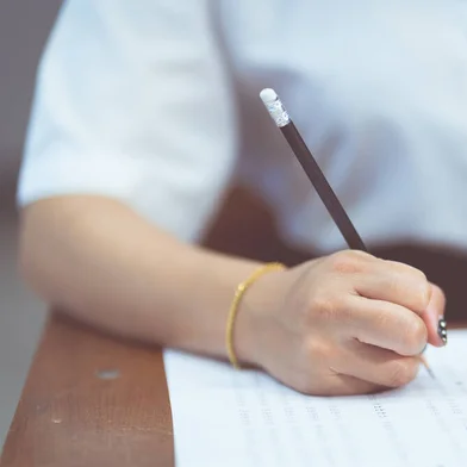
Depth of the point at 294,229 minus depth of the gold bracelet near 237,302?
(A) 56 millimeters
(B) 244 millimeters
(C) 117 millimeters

(B)

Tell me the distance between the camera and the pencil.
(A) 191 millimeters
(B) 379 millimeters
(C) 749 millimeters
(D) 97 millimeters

(C)

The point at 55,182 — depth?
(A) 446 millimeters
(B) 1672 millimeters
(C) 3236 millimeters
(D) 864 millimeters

(D)

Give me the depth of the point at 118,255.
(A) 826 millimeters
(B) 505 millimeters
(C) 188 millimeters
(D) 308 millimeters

(A)

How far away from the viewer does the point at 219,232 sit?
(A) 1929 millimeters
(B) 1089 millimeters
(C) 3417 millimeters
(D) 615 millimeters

(B)

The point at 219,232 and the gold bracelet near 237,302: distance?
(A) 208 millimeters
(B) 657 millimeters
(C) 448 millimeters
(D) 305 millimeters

(D)

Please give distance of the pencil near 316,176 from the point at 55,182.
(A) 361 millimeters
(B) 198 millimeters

(B)

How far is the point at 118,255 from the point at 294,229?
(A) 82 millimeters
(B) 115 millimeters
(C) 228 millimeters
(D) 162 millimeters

(C)

